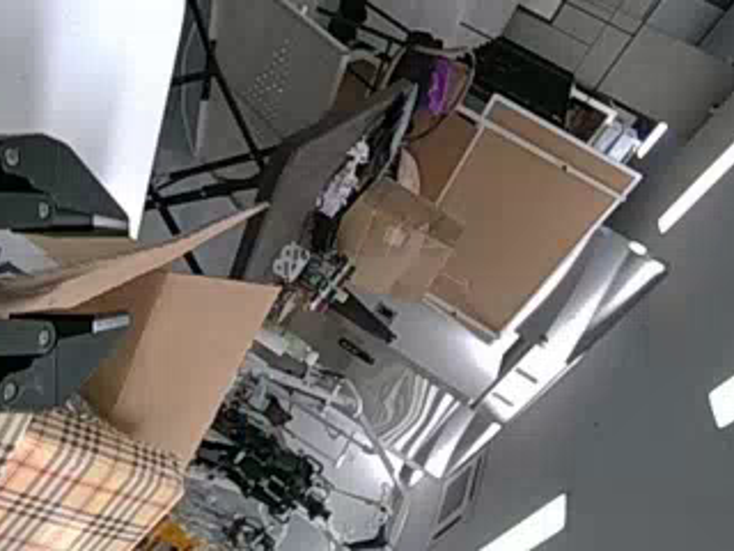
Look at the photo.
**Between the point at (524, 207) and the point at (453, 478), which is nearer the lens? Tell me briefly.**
Pretty sure it's the point at (524, 207).

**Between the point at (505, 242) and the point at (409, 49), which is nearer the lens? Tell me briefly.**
Pretty sure it's the point at (409, 49).

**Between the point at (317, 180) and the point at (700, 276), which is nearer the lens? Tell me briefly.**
Pretty sure it's the point at (317, 180).

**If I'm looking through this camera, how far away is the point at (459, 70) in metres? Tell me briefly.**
That's 2.71 metres.

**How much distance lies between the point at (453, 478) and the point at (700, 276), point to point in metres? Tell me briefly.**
It's about 3.31 metres.

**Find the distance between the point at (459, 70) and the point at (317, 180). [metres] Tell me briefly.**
Roughly 1.97 metres.

